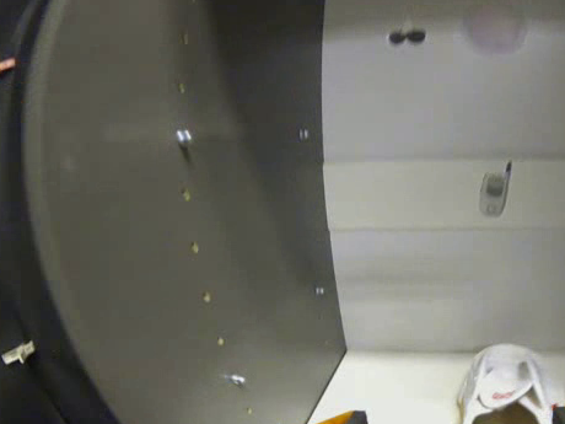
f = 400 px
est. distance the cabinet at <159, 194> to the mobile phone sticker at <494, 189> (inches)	11
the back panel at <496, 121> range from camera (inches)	12
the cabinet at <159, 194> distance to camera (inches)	8
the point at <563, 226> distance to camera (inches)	12
